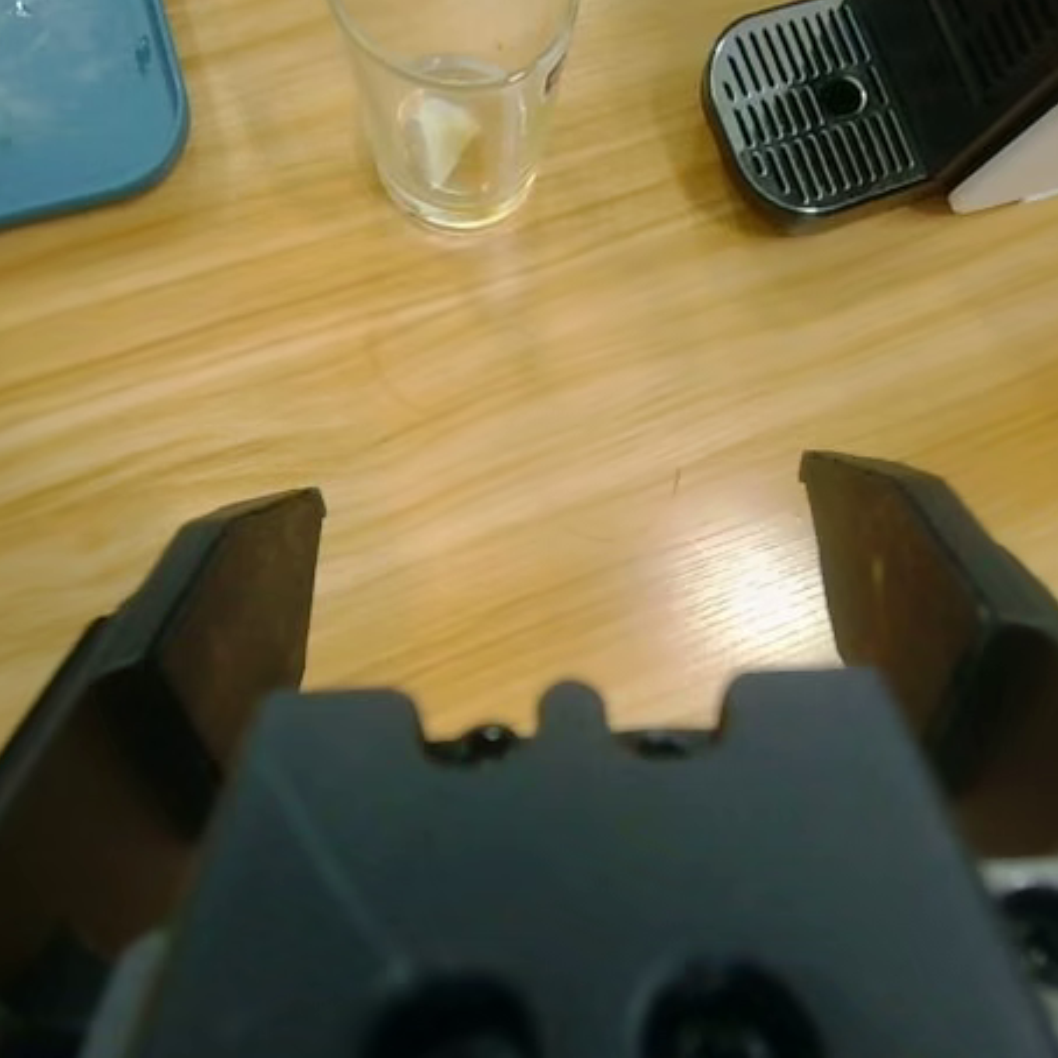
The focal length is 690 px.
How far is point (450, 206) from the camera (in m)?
0.256
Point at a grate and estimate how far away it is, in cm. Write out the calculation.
Location: (802, 108)
Endpoints: (762, 14), (845, 206)
Size in pixels = √((845 - 762)² + (206 - 14)²) = 209 px
True size ≈ 8.2 cm
Distance = focal length × true size / size in pixels = 690 × 8.2 / 209 = 27.1 cm
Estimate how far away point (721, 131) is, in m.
0.265
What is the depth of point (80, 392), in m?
0.251
